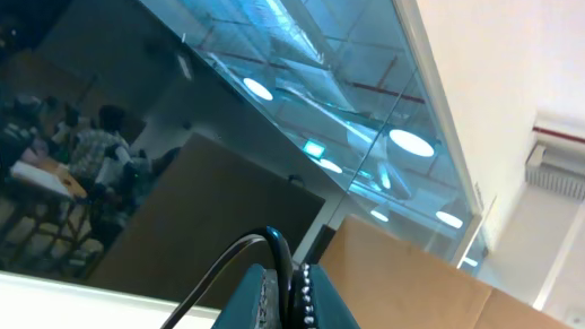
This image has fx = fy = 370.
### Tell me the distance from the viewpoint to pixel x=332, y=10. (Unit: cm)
Pixel x=332, y=10 has a depth from the camera of 117.9 cm.

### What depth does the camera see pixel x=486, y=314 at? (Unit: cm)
Pixel x=486, y=314 is at a depth of 83.2 cm.

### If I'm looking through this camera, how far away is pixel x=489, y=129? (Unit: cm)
The distance from the camera to pixel x=489, y=129 comes out to 182.9 cm.

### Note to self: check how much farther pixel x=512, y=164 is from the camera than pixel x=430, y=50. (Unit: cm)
The depth gap between pixel x=430, y=50 and the farther pixel x=512, y=164 is 151.7 cm.

